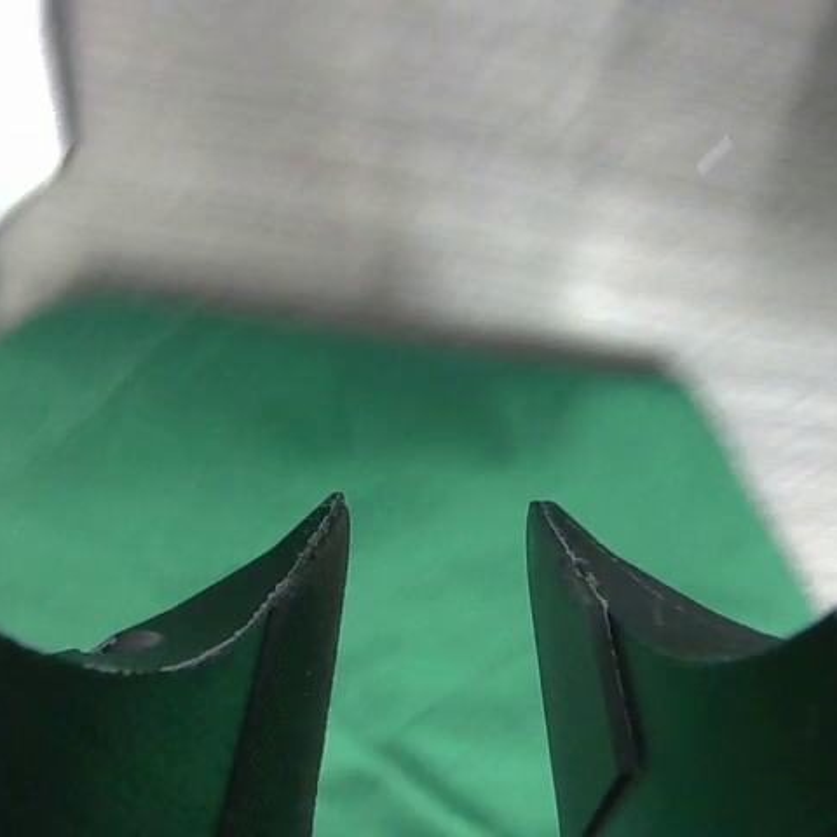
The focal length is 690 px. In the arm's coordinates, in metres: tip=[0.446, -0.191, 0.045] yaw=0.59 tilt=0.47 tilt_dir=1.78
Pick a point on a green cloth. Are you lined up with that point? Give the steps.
Green cloth: at (129, 445)
Spot straight below the gripper: (424, 450)
Error right in the picture ~ -0.068 m
Error up in the picture ~ 0.007 m
Picture right, in the arm's axes = (cos(yaw), sin(yaw)) = (cos(0.59), sin(0.59)) = (0.831, 0.556)
Picture up, in the arm's axes = (-sin(yaw), cos(yaw)) = (-0.556, 0.831)
Move = error right * picture right + error up * picture up = -0.068 * (0.831, 0.556) + 0.007 * (-0.556, 0.831) = (-0.060, -0.032) m
Goal = tip + move = (0.446, -0.191) + (-0.060, -0.032) = (0.386, -0.223) m
Distance to move = sqrt((-0.060)**2 + (-0.032)**2) = 0.068 m
Lined up (within 0.02 m)? 0.068 >= 0.02, so no
